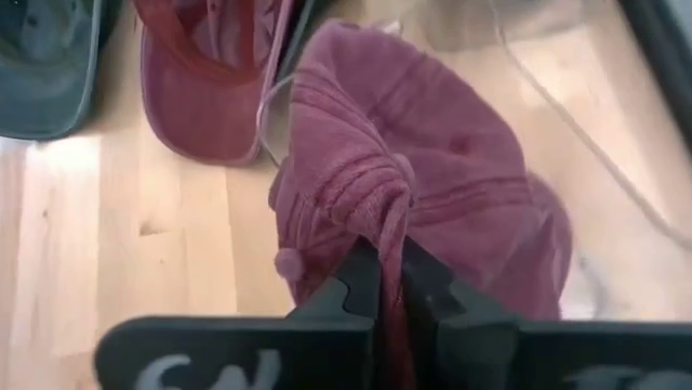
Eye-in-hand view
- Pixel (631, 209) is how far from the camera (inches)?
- That's 11 inches.
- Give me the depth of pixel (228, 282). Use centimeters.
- Close to 31 centimeters.
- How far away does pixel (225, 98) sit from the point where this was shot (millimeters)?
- It's 339 millimeters away.
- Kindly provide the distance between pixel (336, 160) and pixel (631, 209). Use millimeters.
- About 277 millimeters.
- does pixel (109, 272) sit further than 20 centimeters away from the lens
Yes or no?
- Yes
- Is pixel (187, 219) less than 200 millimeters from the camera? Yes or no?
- No
